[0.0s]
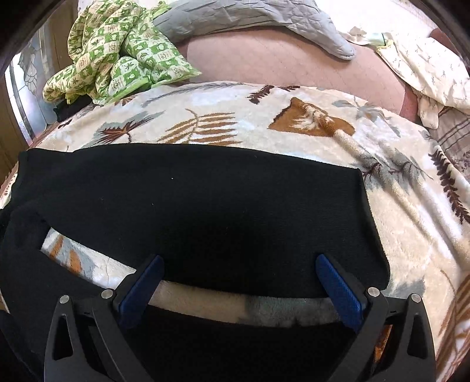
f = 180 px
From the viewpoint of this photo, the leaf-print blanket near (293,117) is twenty-three centimetres away.
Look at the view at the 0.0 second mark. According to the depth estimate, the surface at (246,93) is twenty-nine centimetres from the camera.
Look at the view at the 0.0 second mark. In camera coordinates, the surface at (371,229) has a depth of eleven centimetres.
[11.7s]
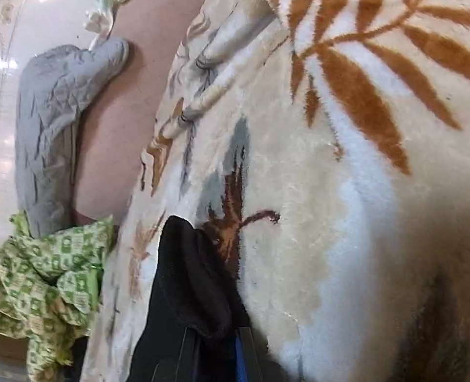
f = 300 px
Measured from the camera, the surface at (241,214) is sixteen centimetres away.
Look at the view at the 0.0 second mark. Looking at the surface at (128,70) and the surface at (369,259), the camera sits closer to the surface at (369,259).
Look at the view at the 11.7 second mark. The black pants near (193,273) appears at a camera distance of fourteen centimetres.
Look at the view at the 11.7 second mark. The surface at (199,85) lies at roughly thirty-two centimetres from the camera.
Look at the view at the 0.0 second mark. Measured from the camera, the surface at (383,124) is twenty-two centimetres away.
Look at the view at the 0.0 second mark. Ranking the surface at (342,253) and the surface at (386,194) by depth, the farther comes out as the surface at (386,194).
